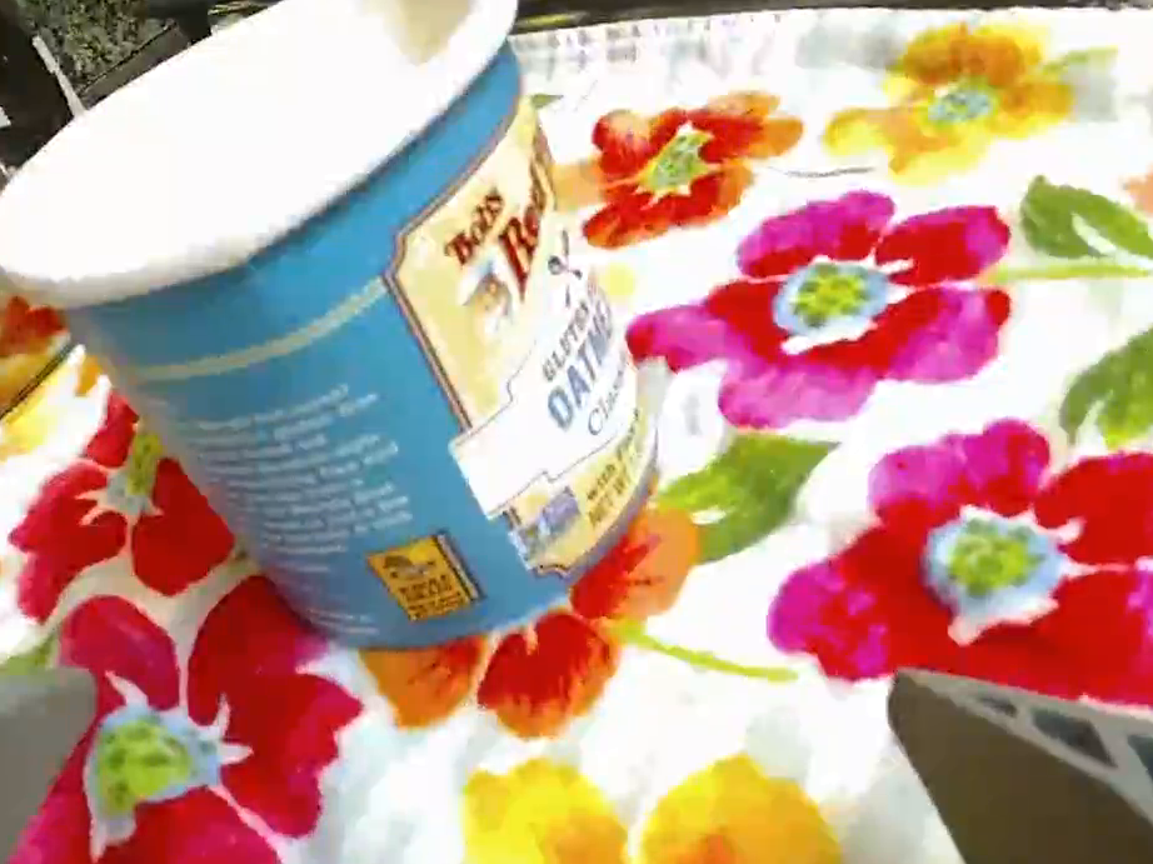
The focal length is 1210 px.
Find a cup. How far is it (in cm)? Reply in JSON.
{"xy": [304, 239], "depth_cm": 14.3}
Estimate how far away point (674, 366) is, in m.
0.221
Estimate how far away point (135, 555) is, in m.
0.244
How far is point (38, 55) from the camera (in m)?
0.349
